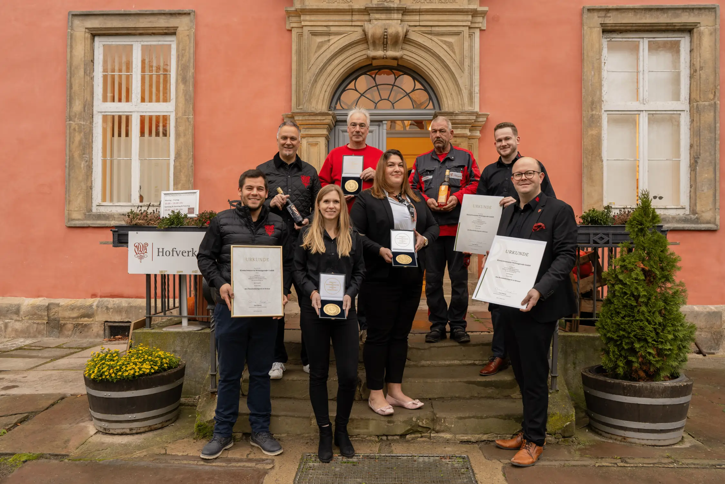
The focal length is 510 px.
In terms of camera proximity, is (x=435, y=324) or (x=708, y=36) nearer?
(x=435, y=324)

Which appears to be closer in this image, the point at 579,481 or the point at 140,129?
the point at 579,481

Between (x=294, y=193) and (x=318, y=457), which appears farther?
(x=294, y=193)

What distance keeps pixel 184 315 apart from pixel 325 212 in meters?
2.09

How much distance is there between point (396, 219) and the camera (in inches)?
142

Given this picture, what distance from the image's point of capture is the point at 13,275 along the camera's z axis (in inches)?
284

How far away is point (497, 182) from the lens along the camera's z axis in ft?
13.3

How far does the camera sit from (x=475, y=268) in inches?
264

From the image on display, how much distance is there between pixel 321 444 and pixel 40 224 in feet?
19.7

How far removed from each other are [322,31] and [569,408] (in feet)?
18.1

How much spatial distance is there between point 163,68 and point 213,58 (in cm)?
83

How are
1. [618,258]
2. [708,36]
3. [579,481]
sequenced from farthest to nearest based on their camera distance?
[708,36] → [618,258] → [579,481]

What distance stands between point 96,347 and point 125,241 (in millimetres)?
2834

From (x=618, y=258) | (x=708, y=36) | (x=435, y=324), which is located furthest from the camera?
(x=708, y=36)

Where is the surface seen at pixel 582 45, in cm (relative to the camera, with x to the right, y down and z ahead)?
(297, -265, 684)

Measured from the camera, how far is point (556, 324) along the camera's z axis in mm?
3578

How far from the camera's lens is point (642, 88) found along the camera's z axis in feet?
23.1

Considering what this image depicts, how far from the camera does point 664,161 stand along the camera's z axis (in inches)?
277

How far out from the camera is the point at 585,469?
128 inches

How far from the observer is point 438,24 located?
22.4ft

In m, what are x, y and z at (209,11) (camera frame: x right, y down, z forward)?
(-2.14, -3.21, 7.09)

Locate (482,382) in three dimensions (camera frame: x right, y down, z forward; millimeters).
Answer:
(955, 1117, 4035)

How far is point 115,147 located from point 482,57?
5358 millimetres
